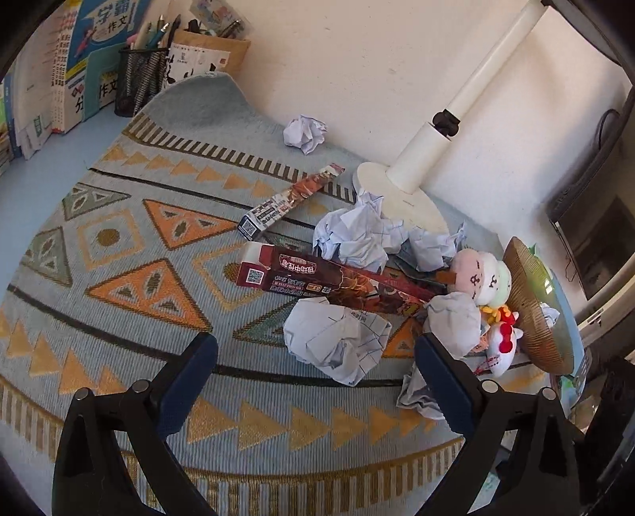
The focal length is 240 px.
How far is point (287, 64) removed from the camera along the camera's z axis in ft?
0.79

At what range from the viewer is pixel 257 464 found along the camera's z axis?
3.60 inches

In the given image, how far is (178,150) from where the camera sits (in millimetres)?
200

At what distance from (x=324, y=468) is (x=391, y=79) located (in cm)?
41.0

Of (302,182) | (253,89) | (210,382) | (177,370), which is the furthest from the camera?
(253,89)

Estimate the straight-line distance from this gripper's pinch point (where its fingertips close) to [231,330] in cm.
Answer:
4.8

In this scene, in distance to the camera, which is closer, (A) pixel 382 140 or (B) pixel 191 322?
(B) pixel 191 322

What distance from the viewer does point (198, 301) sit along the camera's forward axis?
132 millimetres

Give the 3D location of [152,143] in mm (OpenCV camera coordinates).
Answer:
(-170, -128, 191)

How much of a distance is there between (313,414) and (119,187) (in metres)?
0.22

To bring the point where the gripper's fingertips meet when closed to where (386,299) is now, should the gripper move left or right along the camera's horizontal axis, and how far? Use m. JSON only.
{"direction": "right", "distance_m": 0.054}

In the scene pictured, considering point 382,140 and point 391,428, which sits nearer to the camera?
point 391,428

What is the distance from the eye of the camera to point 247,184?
0.21 metres

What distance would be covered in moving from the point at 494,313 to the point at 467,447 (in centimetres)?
23.7

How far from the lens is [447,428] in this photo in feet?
0.47

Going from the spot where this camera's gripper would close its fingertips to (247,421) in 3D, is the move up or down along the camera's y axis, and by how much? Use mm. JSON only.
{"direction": "down", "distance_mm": 47}

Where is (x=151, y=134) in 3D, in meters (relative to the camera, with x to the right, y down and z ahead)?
(-0.175, -0.139, 0.190)

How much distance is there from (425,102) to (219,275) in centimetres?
35.1

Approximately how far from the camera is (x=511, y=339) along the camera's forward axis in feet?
0.60

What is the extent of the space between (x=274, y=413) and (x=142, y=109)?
11.45 inches

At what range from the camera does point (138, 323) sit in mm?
107

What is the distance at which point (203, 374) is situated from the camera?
87 mm

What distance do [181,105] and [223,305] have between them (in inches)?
8.72

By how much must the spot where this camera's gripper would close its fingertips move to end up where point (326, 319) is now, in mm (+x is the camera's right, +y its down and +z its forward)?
(6, -7, -9)

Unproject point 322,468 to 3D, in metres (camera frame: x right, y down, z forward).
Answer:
(0.004, 0.114, 0.101)

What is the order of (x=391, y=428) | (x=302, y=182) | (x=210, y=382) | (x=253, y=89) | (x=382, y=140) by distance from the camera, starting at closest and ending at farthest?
1. (x=210, y=382)
2. (x=391, y=428)
3. (x=302, y=182)
4. (x=253, y=89)
5. (x=382, y=140)

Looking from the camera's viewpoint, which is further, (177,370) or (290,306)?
(290,306)
